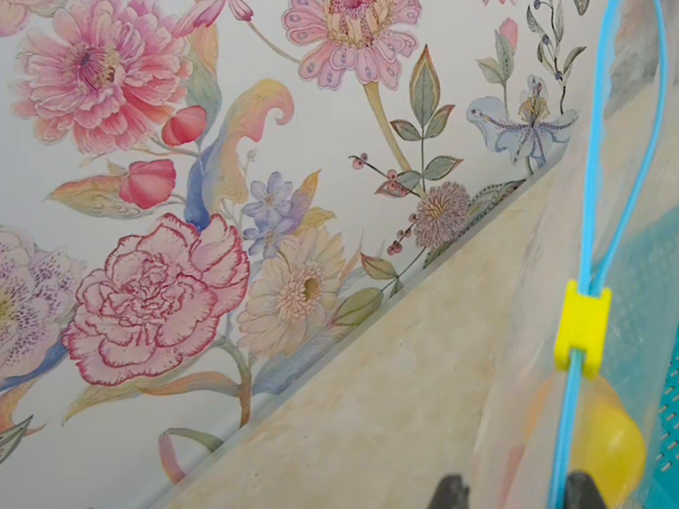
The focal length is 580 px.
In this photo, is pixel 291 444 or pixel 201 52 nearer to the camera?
pixel 201 52

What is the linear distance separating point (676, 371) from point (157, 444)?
0.482 meters

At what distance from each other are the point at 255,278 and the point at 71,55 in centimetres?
23.8

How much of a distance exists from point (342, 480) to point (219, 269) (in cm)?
21.1

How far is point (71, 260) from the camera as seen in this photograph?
0.538m

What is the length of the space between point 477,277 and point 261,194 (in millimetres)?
243

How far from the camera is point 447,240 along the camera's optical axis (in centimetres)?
73.2

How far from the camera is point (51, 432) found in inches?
23.04

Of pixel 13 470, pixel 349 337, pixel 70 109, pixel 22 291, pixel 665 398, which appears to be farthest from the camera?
pixel 349 337

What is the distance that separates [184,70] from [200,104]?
0.095 feet

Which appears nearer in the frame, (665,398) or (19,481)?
(665,398)

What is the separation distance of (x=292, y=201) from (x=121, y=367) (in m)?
0.193

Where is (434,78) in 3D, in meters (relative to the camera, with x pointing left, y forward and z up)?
(-0.108, 0.643, 0.188)

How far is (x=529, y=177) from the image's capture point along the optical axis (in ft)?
2.532

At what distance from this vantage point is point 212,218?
1.901 feet

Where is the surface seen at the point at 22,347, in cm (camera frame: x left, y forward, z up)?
(22.6, 54.8, -6.1)

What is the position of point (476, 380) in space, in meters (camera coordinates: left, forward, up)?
(-0.133, 0.553, -0.113)

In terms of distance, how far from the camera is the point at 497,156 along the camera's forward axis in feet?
2.389

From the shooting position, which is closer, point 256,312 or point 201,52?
point 201,52

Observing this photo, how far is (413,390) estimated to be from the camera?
0.582 meters

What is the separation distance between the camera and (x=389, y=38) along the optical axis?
59.8 centimetres

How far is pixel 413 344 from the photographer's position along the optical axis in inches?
24.58

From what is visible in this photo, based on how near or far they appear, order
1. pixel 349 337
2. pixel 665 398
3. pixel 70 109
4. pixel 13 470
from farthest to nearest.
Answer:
1. pixel 349 337
2. pixel 13 470
3. pixel 70 109
4. pixel 665 398
